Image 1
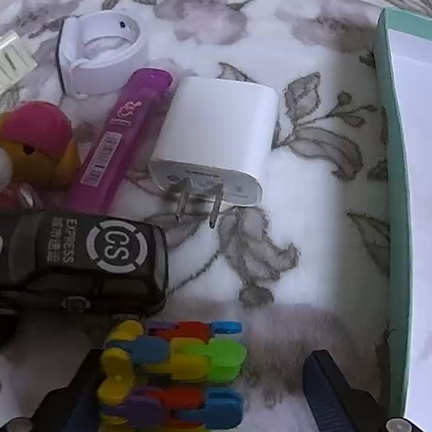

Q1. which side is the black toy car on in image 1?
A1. left

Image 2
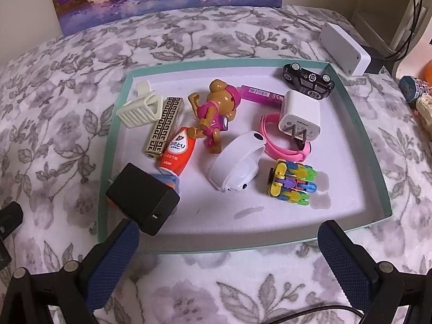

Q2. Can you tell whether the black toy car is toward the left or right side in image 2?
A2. right

